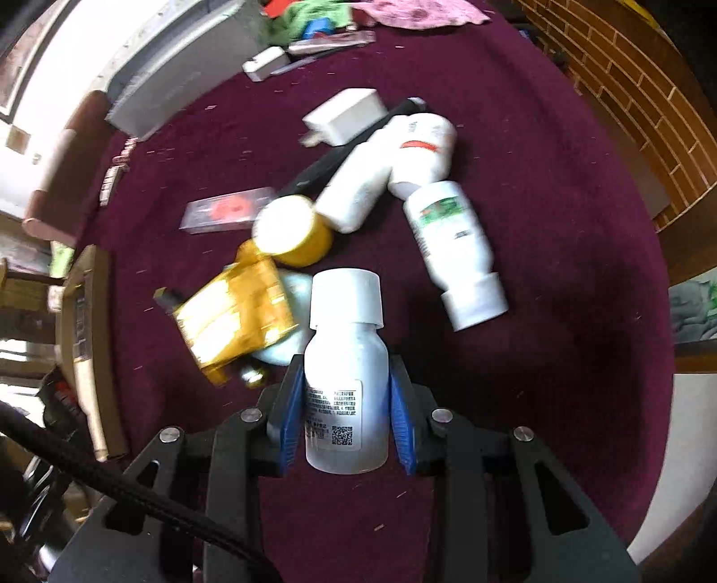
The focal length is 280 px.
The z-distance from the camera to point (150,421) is 22.2 centimetres.
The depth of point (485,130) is 16.7 centimetres.
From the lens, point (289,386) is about 9.2 centimetres away.
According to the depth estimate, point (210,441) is 6.8 centimetres from the camera.
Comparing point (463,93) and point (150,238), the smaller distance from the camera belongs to point (463,93).
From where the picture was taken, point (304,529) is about 15.5 centimetres away.
